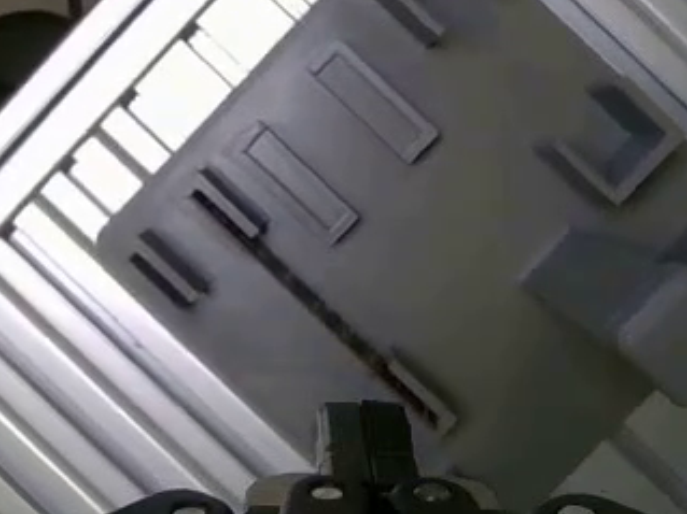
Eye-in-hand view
<question>Given 61 cm, is the grey holder at x=509, y=82 nearer the camera than that?
(A) Yes
(B) No</question>
<answer>(A) Yes</answer>
<question>Given 80 cm, is the surface at x=110, y=435 nearer the camera than that?
(A) No
(B) Yes</question>
<answer>(B) Yes</answer>
<question>Given 60 cm, is the surface at x=673, y=102 nearer the camera than that?
(A) No
(B) Yes</question>
<answer>(B) Yes</answer>
